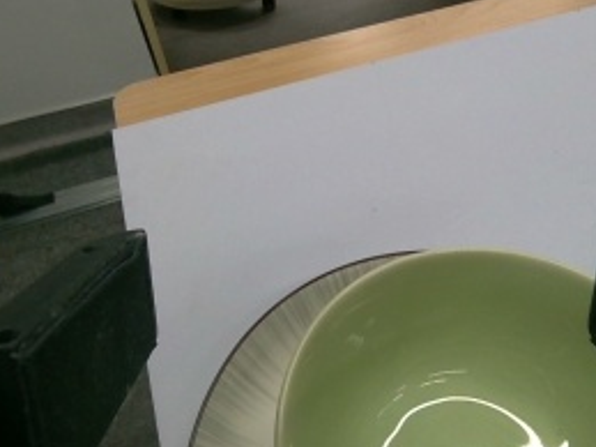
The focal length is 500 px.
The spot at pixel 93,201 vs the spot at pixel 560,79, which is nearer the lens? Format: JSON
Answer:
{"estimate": "spot at pixel 560,79"}
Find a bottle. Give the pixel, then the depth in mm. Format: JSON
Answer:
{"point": null, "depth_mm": null}
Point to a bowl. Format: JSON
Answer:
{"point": [454, 383]}
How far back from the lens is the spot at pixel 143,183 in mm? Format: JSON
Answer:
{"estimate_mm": 309}
